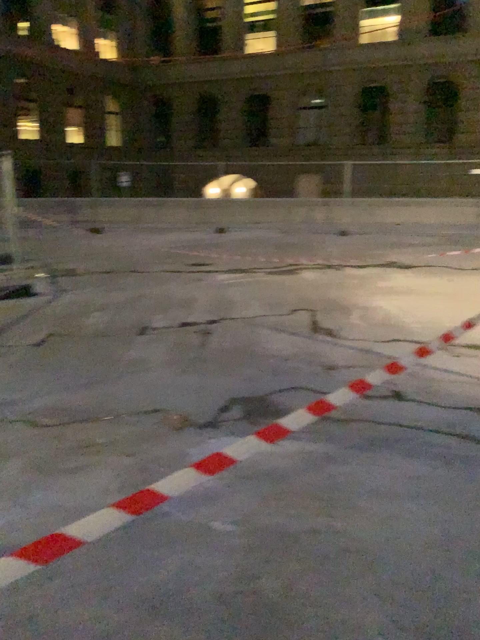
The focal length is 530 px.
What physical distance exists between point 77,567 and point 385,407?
7.43 ft

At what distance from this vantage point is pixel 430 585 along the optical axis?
83.3 inches

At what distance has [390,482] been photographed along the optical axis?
2.84 m

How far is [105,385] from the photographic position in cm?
425

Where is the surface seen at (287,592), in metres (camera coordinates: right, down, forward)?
(0.19, 1.10, 2.09)

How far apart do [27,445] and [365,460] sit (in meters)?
2.05

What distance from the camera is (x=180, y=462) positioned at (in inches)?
121

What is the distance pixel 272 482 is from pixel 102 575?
1.00m

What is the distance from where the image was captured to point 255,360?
187 inches

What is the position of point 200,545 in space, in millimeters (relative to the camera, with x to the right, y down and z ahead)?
(-175, 1039, 2377)

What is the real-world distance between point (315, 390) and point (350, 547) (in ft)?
6.09

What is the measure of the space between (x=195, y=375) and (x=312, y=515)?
6.67ft

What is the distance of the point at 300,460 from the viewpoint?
3.07m

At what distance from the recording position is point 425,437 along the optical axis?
3307 mm

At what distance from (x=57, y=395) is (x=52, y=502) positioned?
147 centimetres

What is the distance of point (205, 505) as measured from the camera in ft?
8.86

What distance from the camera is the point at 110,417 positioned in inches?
145

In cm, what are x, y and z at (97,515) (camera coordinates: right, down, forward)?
(-28, 40, 104)
